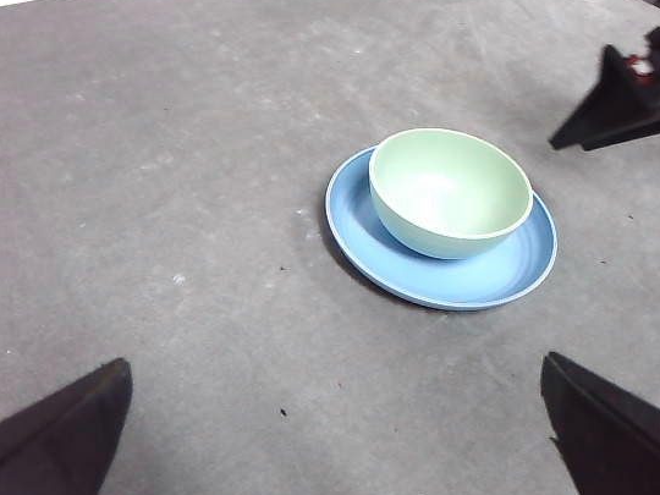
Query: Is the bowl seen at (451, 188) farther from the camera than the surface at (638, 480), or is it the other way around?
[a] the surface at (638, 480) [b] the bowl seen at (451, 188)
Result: b
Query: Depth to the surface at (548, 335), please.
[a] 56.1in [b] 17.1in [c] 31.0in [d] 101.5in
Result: b
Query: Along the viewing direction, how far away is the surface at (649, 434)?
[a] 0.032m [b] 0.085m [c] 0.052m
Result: b
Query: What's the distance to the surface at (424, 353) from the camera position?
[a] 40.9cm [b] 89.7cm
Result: a
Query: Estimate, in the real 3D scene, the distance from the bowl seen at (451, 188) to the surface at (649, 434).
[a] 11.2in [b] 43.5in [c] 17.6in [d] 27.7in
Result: c
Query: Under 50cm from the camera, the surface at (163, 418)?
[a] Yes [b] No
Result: a
